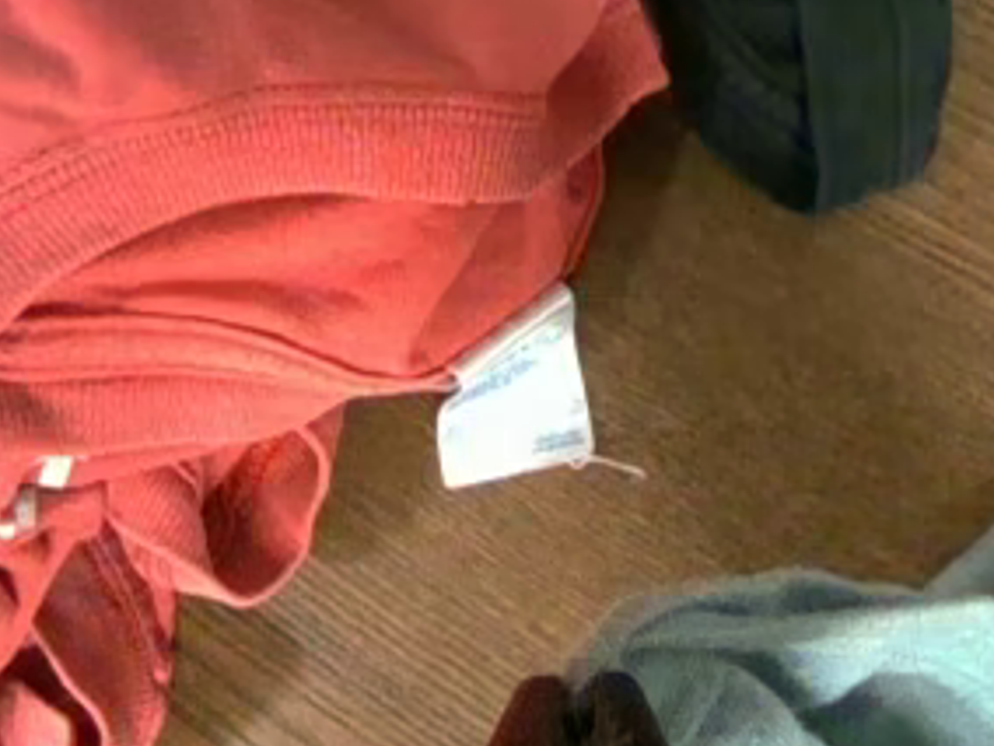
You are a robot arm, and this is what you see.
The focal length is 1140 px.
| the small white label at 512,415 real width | 2.7 centimetres. |
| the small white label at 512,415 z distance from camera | 23.4 centimetres. |
